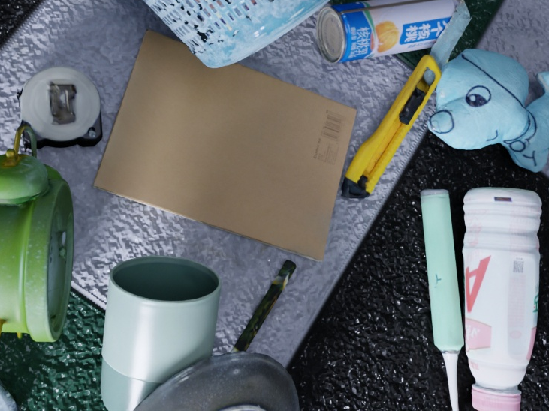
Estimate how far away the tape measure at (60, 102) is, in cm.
56.2
